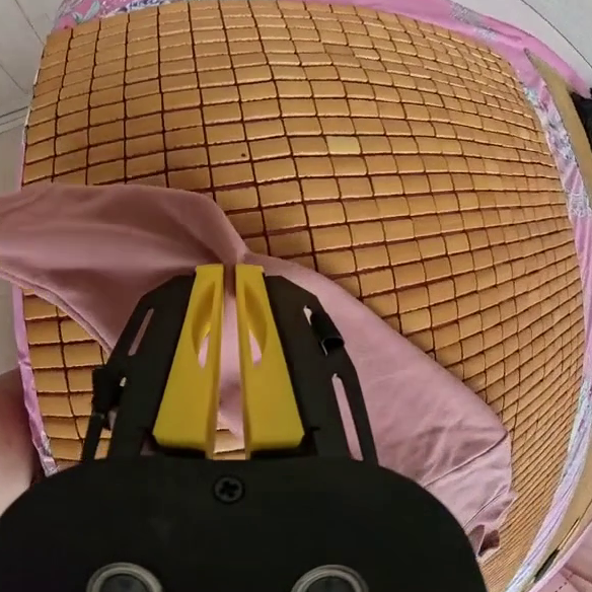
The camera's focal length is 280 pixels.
### What is the distance between the camera and point 448,367 in centimeters? Digits only.
32

### What's the range from the camera to point 47,429 in centimeters? Digits only.
20

### Checking: how far is point 42,385 from my camera right now in centimeters? Digits only.
20

